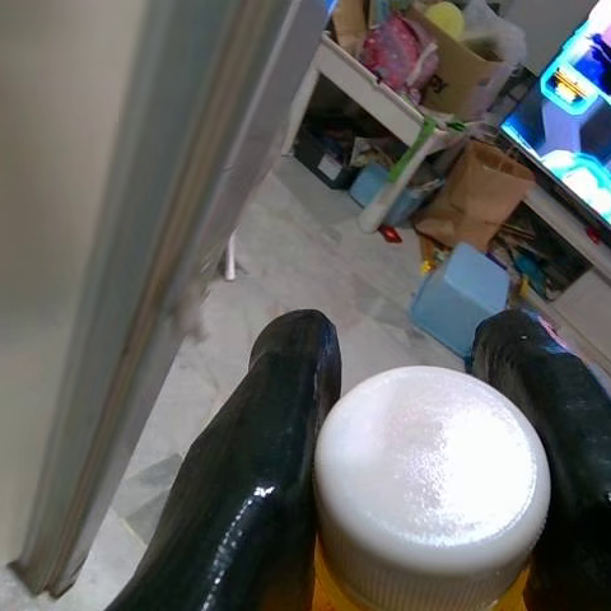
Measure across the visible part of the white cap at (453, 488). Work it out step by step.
Physical size ≈ 2.8 cm
Edges: (317, 488), (549, 488)
Size in the image = 549 - 317 = 232 px
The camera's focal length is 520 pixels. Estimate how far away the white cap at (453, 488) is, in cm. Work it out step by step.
Distance from the camera = focal length * physical size / size in the image = 520 * 2.8 / 232 = 6.3 cm
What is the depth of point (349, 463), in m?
0.062
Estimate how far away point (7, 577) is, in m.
0.687
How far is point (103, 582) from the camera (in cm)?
73.3
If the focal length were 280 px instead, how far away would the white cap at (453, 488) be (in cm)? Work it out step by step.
Distance from the camera = focal length * physical size / size in the image = 280 * 2.8 / 232 = 3.4 cm
